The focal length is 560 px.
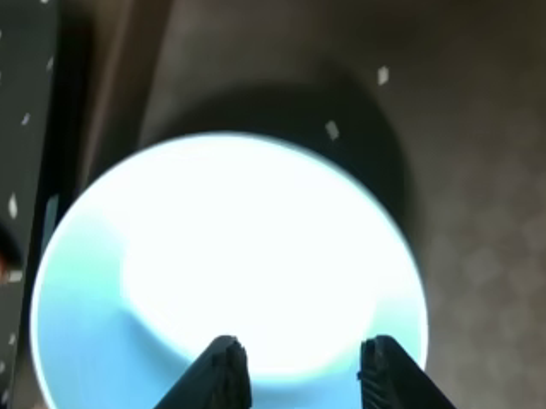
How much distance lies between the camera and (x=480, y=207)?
20.4cm

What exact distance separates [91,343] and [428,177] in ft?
0.44

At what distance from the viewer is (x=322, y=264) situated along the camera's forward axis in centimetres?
20.4

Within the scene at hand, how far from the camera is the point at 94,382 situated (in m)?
0.19

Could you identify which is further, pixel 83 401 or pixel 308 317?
pixel 308 317

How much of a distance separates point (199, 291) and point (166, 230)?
0.03m

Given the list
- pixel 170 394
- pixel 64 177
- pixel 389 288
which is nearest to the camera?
pixel 170 394

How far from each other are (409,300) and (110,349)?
0.354ft

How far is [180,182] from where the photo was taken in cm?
19.7

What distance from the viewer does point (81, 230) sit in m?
0.18

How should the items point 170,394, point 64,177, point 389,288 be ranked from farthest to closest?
1. point 64,177
2. point 389,288
3. point 170,394

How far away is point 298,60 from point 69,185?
9.6 centimetres

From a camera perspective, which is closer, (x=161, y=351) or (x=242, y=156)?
(x=242, y=156)

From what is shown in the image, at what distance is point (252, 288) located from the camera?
20.9 centimetres

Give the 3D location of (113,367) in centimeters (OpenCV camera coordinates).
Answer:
(-5.6, 5.7, 20.2)

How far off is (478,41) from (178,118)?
11.4 cm

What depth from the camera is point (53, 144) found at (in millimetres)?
209

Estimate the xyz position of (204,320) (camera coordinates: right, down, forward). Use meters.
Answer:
(-0.025, 0.043, 0.213)

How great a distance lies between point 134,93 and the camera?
0.21 m

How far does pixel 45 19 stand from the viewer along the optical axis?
0.21 m

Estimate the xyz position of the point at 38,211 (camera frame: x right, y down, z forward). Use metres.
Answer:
(-0.078, 0.002, 0.190)

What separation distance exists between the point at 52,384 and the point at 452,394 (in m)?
0.14
